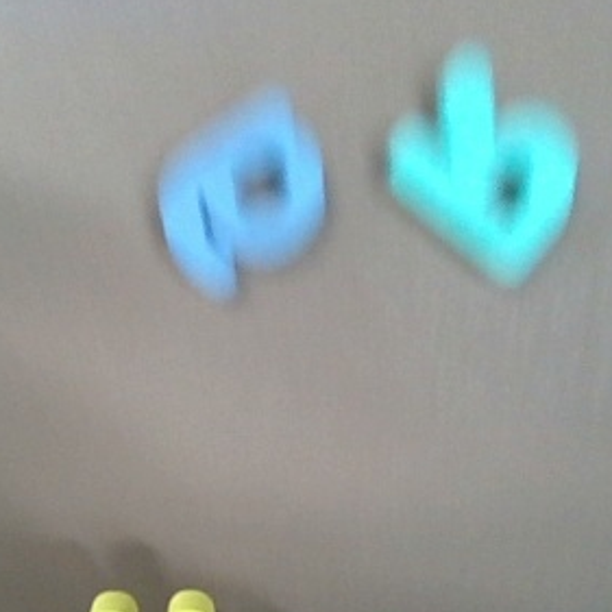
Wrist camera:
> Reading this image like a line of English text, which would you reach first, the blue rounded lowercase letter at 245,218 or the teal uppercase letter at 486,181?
the blue rounded lowercase letter
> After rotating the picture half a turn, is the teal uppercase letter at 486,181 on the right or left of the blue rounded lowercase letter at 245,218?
left
